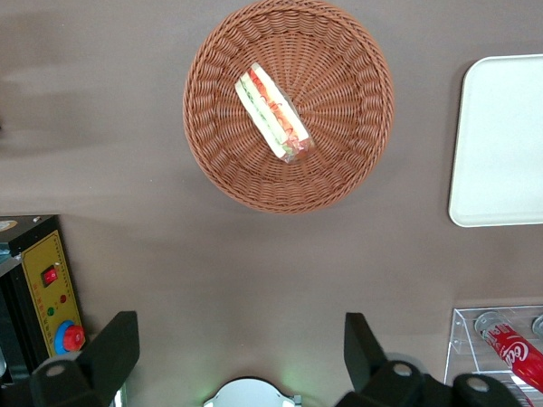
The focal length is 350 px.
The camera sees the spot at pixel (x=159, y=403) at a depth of 28.5 in.
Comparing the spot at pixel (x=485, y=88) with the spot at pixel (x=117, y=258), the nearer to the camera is the spot at pixel (x=485, y=88).
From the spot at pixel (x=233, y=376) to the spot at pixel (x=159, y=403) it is 6.7 in.
